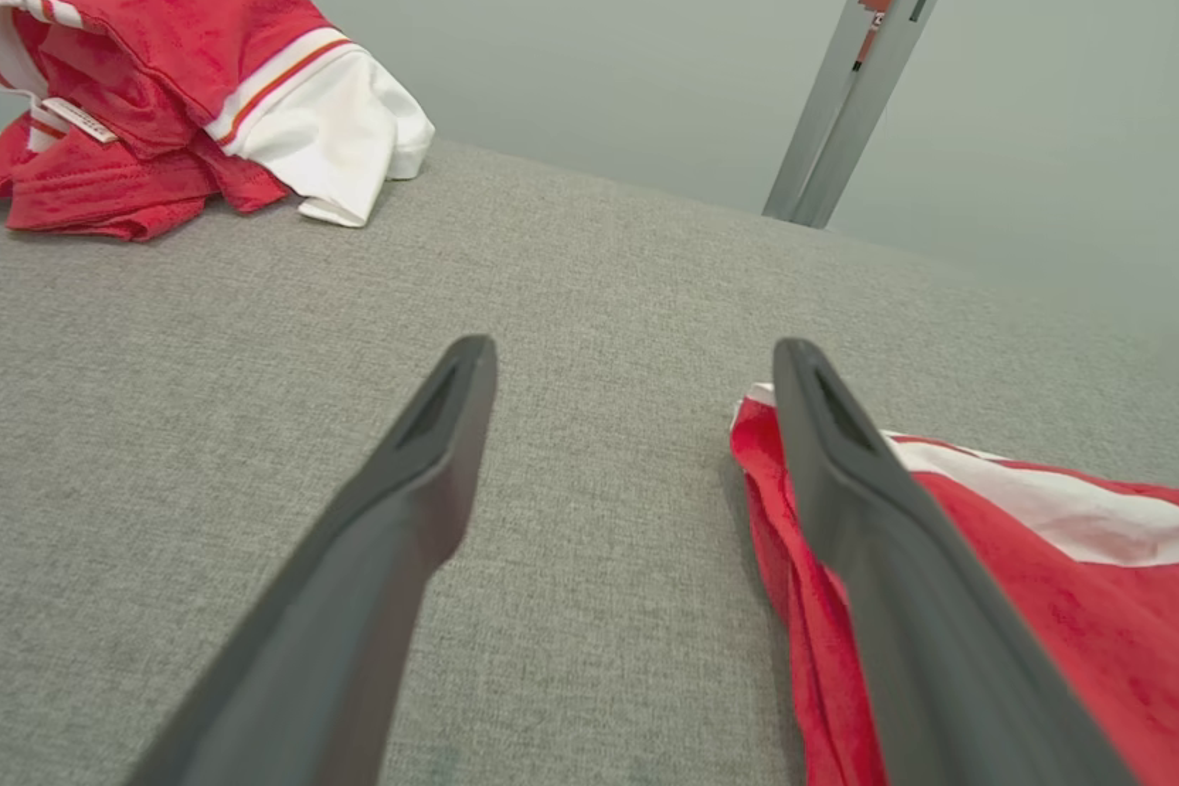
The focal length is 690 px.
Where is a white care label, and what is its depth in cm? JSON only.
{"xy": [55, 105], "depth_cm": 26.0}
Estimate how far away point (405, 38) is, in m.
0.656
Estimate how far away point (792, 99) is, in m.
0.689
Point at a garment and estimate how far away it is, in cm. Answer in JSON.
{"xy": [200, 91], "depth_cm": 28.0}
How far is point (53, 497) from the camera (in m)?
0.187
